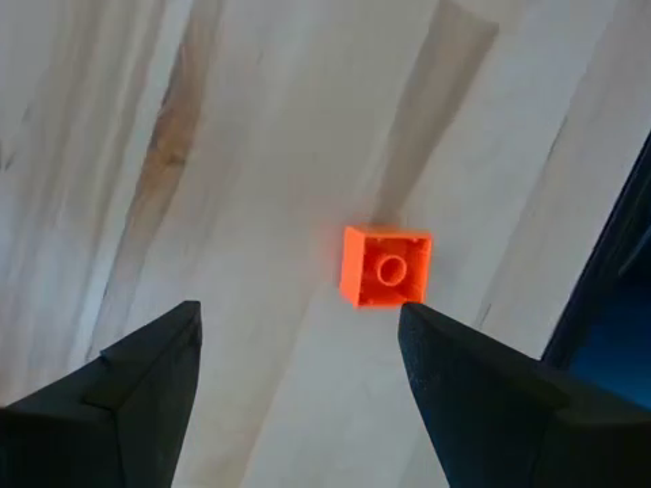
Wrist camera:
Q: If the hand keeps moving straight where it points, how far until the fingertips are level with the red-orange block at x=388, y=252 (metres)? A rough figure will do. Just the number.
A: 0.08
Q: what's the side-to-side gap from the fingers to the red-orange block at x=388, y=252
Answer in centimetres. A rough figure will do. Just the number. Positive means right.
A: +4
